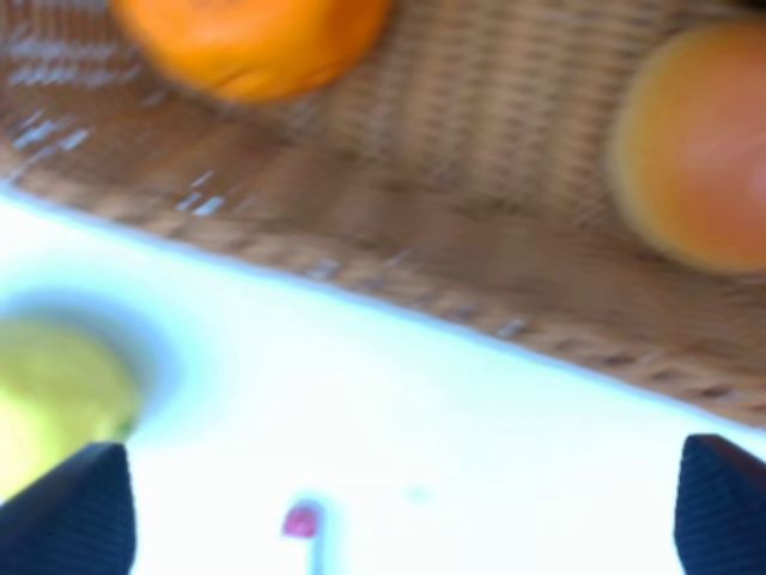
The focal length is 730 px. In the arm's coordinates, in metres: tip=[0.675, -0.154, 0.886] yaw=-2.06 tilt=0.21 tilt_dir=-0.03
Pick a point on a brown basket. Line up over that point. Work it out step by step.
Brown basket: pixel (437, 186)
Spot straight below the gripper: (415, 287)
Error right in the picture ≈ 0.007 m
Error up in the picture ≈ 0.036 m
Picture right, in the arm's axes = (cos(yaw), sin(yaw)) = (cos(-2.06), sin(-2.06)) = (-0.470, -0.883)
Picture up, in the arm's axes = (-sin(yaw), cos(yaw)) = (0.883, -0.470)
Move = error right * picture right + error up * picture up = 0.007 * (-0.470, -0.883) + 0.036 * (0.883, -0.470) = (0.028, -0.023) m
Goal = tip + move = (0.675, -0.154) + (0.028, -0.023) = (0.703, -0.177) m
Length of the move = sqrt(0.028^2 + (-0.023)^2) = 0.036 m
Lined up before moving (within 0.02 m)? 0.036 >= 0.02, so no
